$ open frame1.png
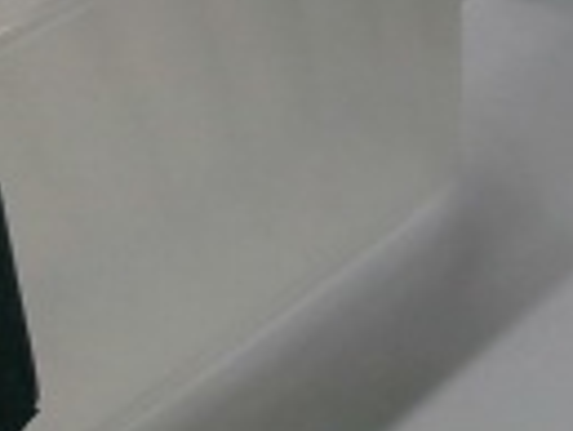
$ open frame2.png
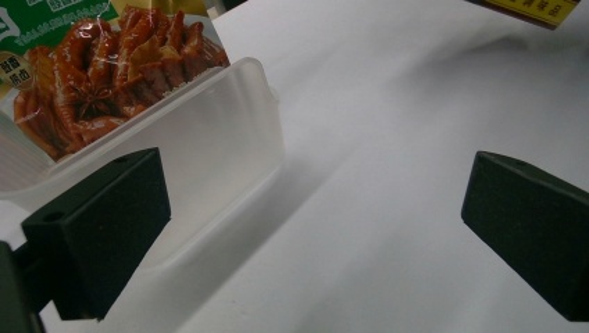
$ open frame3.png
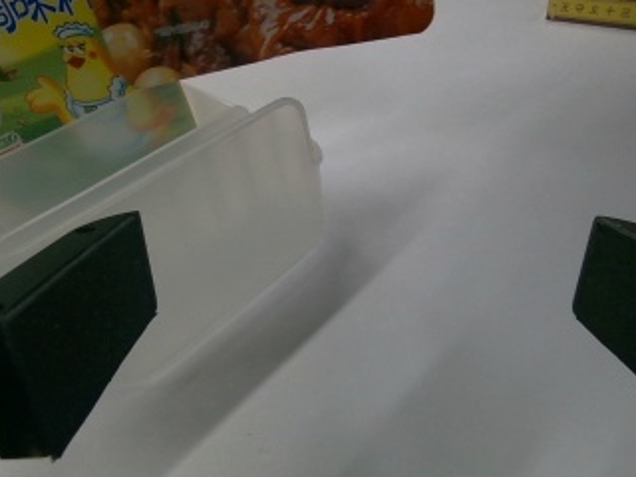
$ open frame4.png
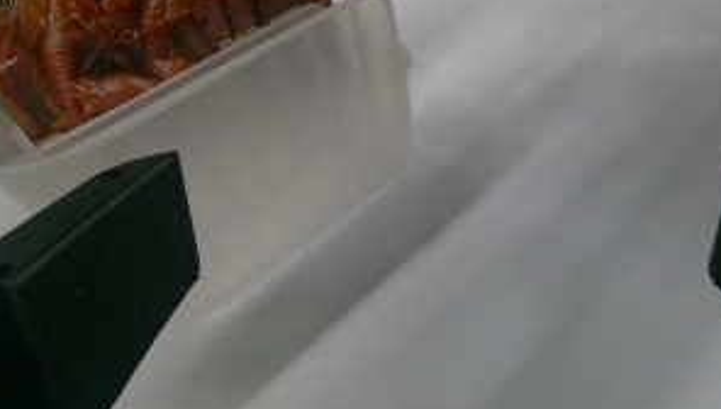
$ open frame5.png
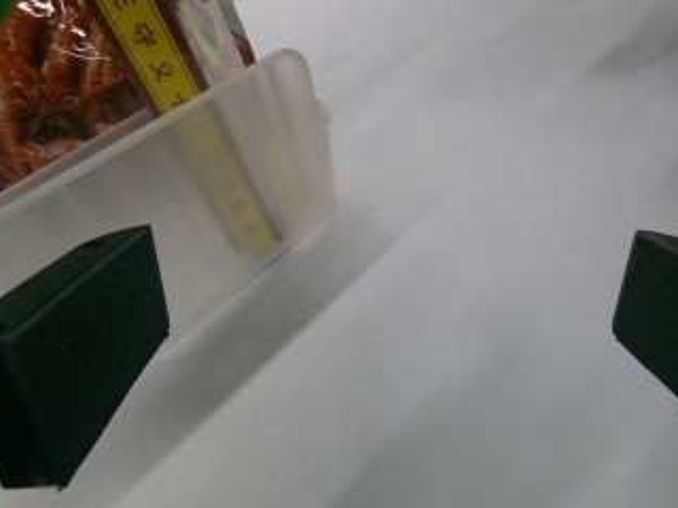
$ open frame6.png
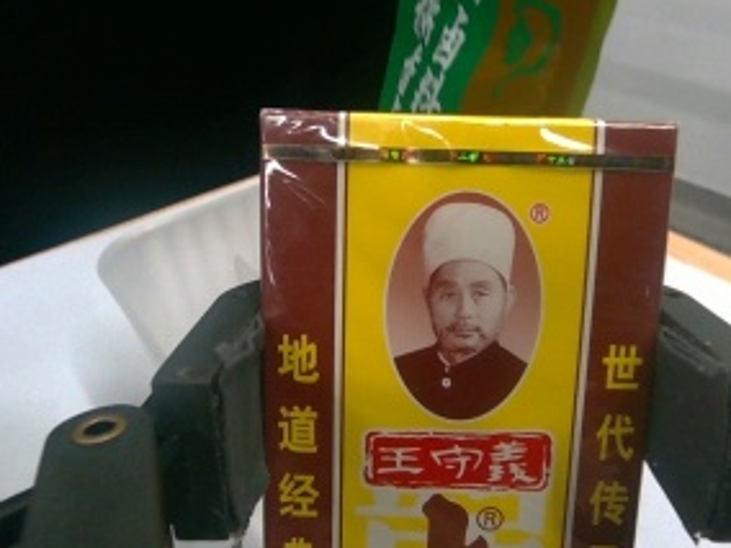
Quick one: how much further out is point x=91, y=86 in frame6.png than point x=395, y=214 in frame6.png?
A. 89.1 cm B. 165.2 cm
A. 89.1 cm
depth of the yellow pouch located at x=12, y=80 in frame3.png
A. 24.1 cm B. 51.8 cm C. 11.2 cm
A. 24.1 cm
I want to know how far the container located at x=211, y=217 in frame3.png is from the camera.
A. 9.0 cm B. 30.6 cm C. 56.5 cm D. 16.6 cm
D. 16.6 cm
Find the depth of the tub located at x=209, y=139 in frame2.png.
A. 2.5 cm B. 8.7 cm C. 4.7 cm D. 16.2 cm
D. 16.2 cm
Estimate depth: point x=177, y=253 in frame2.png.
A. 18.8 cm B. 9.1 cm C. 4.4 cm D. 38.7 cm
A. 18.8 cm
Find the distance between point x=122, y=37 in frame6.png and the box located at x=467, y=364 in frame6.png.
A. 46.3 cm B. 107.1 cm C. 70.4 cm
B. 107.1 cm
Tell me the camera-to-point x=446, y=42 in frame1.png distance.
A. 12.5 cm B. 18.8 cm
B. 18.8 cm
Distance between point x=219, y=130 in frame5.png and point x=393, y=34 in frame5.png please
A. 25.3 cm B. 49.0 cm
A. 25.3 cm
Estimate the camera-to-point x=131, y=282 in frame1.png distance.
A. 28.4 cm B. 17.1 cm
B. 17.1 cm
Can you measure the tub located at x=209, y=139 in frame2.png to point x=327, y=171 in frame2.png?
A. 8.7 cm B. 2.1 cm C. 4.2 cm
A. 8.7 cm
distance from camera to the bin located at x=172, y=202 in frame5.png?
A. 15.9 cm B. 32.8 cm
A. 15.9 cm
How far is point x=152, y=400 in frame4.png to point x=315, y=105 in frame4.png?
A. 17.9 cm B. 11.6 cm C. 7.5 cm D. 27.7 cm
B. 11.6 cm
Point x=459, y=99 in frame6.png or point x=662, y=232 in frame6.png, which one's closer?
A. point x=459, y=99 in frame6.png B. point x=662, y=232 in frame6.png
B. point x=662, y=232 in frame6.png
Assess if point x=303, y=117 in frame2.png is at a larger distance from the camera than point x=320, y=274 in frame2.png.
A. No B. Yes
B. Yes
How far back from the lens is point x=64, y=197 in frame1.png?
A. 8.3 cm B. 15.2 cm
B. 15.2 cm
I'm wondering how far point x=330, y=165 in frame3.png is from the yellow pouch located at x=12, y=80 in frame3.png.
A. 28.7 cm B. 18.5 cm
B. 18.5 cm
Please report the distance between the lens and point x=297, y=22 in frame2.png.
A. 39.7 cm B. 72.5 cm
A. 39.7 cm
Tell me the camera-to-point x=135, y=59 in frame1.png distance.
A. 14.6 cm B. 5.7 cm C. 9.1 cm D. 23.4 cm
A. 14.6 cm
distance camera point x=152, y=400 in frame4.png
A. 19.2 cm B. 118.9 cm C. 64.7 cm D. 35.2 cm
A. 19.2 cm
